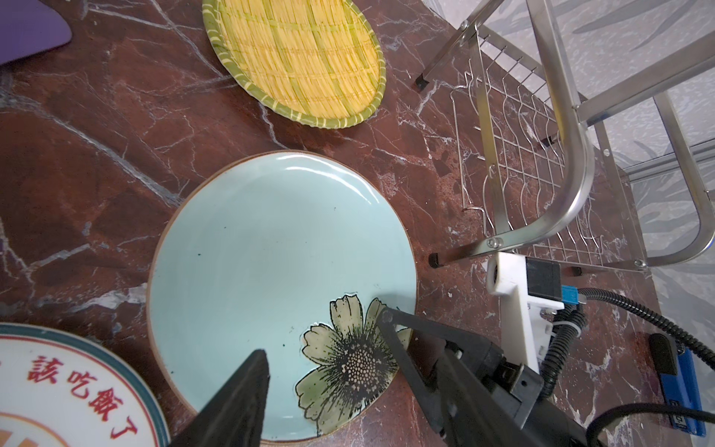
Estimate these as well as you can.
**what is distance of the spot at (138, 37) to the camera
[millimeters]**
Its depth is about 197 mm.

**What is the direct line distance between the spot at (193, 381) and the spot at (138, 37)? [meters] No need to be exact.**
Best guess: 0.24 m.

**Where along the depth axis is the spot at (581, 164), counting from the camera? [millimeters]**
163 mm from the camera.

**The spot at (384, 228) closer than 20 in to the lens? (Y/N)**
Y

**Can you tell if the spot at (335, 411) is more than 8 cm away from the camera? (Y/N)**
Y

